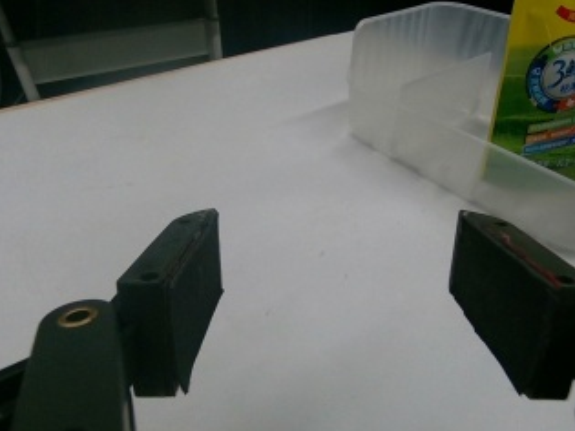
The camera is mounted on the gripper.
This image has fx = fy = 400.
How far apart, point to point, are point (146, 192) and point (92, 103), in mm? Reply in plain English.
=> The direct distance between point (146, 192) and point (92, 103) works out to 174 mm.
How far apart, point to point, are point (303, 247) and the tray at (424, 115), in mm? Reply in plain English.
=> The direct distance between point (303, 247) and the tray at (424, 115) works out to 133 mm.
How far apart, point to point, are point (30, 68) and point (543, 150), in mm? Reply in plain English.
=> The direct distance between point (30, 68) and point (543, 150) works out to 1642 mm.
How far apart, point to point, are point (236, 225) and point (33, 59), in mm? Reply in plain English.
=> The direct distance between point (236, 225) and point (33, 59) works out to 1525 mm.
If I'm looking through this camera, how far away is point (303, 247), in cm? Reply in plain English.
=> In camera coordinates, point (303, 247) has a depth of 25.1 cm.
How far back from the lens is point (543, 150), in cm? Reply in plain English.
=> Looking through the camera, point (543, 150) is about 27.3 cm away.
